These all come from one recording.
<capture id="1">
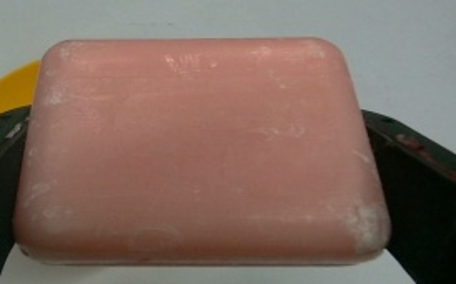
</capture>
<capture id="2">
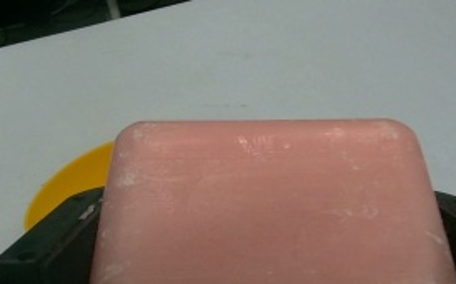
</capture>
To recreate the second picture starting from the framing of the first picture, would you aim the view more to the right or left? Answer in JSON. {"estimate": "left"}
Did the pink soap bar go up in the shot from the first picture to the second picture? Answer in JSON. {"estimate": "no"}
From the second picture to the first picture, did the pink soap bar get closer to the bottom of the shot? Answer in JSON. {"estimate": "no"}
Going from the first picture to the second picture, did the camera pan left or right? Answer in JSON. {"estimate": "left"}
